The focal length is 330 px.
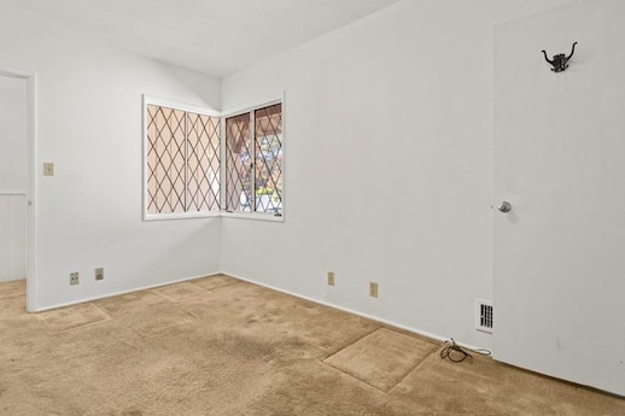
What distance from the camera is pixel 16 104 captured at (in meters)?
3.78

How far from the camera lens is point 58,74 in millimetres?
2770

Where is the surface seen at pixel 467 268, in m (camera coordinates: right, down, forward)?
(1.01, 0.39, 2.22)

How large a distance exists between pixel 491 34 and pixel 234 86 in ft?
9.18

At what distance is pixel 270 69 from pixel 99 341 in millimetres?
2857

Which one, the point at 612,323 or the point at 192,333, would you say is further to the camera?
the point at 192,333

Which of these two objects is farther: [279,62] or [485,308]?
[279,62]

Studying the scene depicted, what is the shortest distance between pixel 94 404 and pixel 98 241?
1933 millimetres

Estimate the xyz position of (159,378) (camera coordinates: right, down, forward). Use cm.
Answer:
(-84, 93, 183)

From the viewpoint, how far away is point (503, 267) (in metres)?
2.03

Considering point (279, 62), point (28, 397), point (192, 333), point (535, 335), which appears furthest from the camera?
point (279, 62)

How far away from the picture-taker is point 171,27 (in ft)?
9.08

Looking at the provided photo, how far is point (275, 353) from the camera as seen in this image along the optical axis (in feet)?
6.98

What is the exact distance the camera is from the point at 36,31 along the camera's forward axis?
8.57 feet

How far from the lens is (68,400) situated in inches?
63.3

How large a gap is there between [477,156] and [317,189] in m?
1.37

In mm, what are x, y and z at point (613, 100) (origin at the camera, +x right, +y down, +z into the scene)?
(1496, -539, 1689)

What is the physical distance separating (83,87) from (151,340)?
7.72 feet

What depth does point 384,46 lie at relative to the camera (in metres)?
2.55

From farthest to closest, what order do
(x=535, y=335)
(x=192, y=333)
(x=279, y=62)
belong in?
(x=279, y=62) > (x=192, y=333) > (x=535, y=335)

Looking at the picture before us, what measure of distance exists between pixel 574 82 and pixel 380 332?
1927 mm

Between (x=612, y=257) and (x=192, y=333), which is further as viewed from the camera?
(x=192, y=333)

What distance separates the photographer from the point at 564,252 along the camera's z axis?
1.85 m
